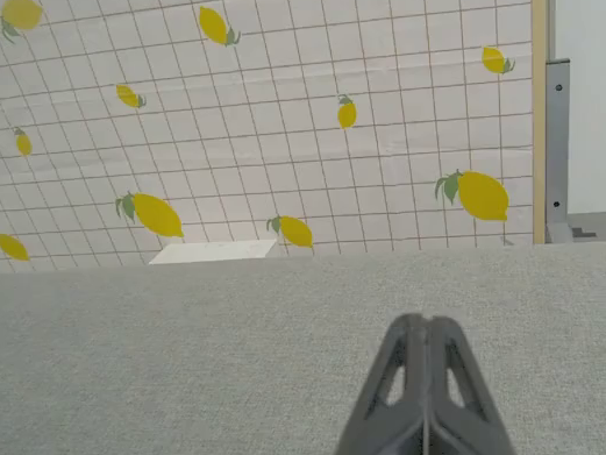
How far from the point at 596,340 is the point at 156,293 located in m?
0.312

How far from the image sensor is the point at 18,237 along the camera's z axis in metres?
1.234

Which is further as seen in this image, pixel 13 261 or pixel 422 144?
pixel 13 261

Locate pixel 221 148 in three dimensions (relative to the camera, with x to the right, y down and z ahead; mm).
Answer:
(-130, -130, 1006)

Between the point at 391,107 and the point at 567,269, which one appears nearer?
the point at 567,269

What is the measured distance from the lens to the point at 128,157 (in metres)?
1.067

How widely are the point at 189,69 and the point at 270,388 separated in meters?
0.748

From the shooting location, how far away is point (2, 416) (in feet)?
1.127

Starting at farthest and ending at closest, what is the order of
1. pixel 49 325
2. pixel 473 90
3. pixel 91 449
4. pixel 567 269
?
pixel 473 90 → pixel 49 325 → pixel 567 269 → pixel 91 449

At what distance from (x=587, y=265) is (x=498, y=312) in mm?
88

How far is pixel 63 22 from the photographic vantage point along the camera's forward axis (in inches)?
38.85

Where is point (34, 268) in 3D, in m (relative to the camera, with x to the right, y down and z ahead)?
(-0.536, 0.087, 1.259)

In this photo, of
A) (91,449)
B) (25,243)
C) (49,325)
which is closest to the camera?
(91,449)

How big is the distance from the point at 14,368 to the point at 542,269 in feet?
1.159

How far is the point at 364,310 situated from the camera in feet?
1.179

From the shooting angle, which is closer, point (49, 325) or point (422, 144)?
point (49, 325)

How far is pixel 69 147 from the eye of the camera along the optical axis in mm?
1095

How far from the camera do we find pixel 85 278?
0.507 metres

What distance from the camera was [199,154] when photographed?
3.356 feet

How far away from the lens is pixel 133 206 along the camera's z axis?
1.115 meters

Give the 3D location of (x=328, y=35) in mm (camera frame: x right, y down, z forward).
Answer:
(42, -281, 869)

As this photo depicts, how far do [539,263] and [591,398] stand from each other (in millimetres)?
146

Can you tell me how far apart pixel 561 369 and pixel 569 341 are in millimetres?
26
